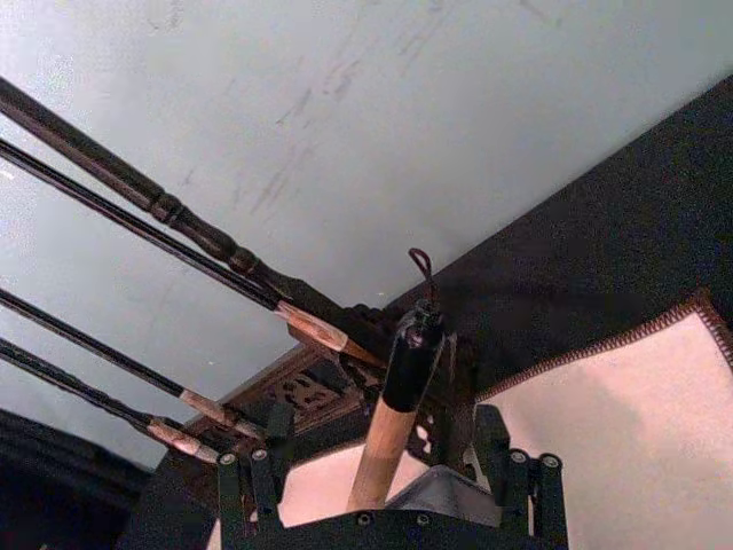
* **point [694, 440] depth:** 17 centimetres
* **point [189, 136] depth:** 36 centimetres
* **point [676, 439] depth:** 17 centimetres
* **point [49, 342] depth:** 66 centimetres
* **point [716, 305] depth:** 19 centimetres
